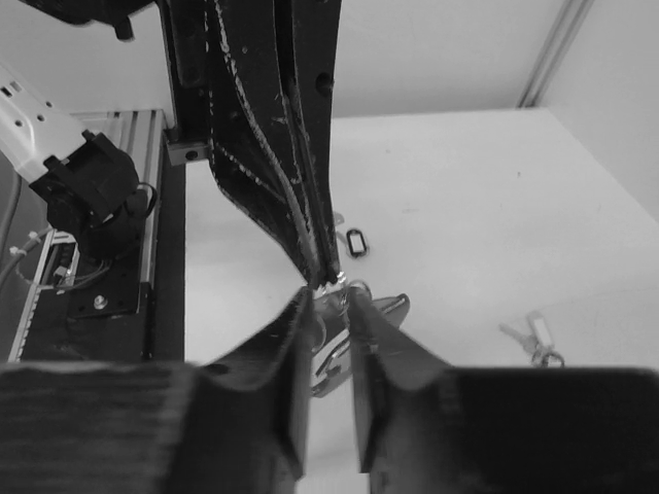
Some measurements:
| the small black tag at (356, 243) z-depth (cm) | 53.1 |
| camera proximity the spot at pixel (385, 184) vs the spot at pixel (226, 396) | spot at pixel (226, 396) |
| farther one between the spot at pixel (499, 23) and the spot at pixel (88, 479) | spot at pixel (499, 23) |
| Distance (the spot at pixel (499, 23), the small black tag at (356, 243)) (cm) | 49.7 |
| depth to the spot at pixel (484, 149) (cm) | 69.4 |
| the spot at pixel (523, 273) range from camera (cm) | 52.8 |
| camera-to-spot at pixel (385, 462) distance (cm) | 6.5 |
